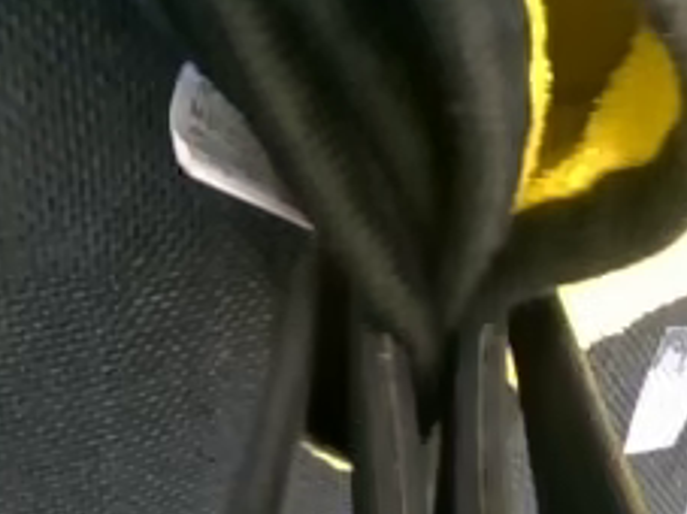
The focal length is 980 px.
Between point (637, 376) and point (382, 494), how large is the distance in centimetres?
10.6

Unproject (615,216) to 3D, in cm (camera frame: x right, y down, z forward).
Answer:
(2.9, -0.4, 10.8)

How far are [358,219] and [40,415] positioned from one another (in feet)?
0.160

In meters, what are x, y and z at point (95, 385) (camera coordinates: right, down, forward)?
(-0.031, 0.016, 0.122)

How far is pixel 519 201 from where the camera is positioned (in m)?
0.107

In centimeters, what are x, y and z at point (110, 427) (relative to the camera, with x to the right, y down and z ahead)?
(-3.0, 2.2, 12.5)

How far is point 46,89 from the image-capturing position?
0.105 meters

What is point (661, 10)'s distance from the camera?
0.320 feet

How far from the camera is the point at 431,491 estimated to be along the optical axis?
0.097 metres

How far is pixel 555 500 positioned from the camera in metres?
0.098

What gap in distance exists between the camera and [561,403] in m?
0.104

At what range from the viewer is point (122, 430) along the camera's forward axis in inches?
4.97

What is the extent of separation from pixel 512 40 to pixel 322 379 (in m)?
0.039

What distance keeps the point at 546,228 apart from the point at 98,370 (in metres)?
0.057

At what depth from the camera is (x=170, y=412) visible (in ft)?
0.424

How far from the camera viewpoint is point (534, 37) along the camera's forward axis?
3.98 inches

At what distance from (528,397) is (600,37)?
0.126 ft

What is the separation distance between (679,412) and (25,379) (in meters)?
0.134
